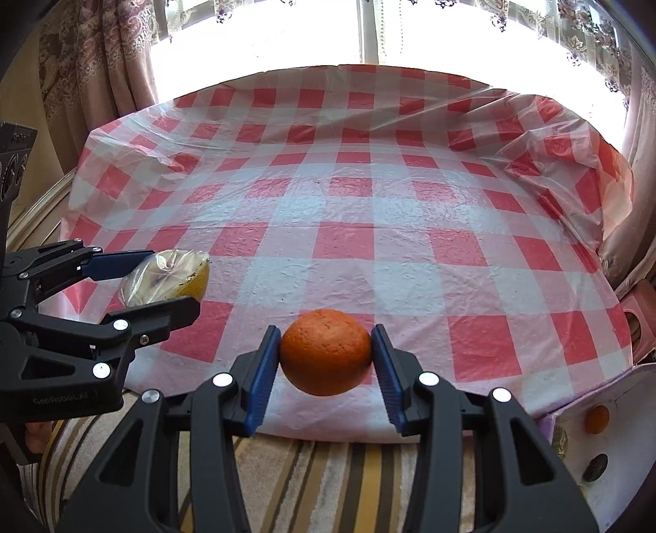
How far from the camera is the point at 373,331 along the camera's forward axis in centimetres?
11.4

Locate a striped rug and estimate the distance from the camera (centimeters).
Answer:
(329, 484), 10.0 centimeters

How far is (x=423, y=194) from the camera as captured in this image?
299 mm

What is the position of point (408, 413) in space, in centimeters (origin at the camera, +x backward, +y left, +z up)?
(-6.5, -2.5, -4.4)

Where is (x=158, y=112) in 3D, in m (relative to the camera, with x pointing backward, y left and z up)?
(-0.421, 0.409, 0.381)

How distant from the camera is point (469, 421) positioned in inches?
2.44

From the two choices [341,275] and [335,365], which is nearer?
[335,365]

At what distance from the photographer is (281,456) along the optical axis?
11.5 cm

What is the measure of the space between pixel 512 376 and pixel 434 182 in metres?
0.28

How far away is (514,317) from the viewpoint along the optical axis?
16.6 centimetres

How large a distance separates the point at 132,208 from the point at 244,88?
38.2 centimetres

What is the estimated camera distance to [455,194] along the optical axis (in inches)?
11.83

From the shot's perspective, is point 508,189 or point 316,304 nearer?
point 316,304

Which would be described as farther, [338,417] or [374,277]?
[374,277]

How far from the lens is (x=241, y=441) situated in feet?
0.40

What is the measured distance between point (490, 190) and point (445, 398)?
36.2 centimetres

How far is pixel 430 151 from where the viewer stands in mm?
418

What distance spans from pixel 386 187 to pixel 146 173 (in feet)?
1.44
